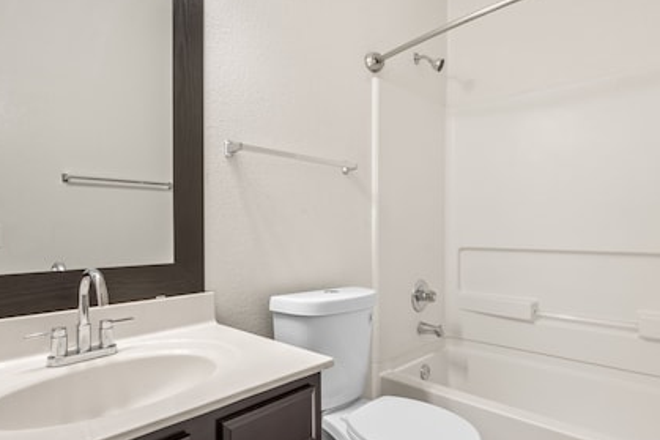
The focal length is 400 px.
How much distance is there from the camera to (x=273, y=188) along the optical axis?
4.82 ft

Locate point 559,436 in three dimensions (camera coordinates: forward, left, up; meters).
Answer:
(1.35, -0.80, -0.75)

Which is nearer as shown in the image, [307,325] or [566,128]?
[307,325]

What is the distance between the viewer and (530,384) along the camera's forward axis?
1969 mm

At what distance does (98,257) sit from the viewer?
1056 millimetres

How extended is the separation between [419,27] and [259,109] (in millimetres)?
1233

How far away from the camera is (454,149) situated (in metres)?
2.36

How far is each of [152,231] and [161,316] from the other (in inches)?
9.6

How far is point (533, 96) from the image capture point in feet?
6.88

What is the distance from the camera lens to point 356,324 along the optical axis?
142 cm

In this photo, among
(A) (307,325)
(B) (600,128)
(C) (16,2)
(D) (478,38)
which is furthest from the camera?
(D) (478,38)

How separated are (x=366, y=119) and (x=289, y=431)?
4.60ft

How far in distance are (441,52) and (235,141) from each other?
1.56 m

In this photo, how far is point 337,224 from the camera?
5.62ft

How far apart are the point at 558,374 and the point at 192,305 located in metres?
1.75

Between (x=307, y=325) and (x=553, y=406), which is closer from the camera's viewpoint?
(x=307, y=325)

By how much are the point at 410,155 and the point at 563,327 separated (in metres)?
1.14

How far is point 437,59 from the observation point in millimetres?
2257

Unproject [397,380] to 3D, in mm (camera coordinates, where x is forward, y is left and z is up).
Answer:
(1756, -302, -724)

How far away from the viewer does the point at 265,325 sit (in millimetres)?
1420

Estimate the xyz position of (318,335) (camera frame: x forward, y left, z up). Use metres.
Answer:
(1.33, 0.04, -0.39)

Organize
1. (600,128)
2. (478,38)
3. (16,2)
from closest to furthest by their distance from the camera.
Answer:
(16,2) → (600,128) → (478,38)

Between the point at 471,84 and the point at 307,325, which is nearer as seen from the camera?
the point at 307,325
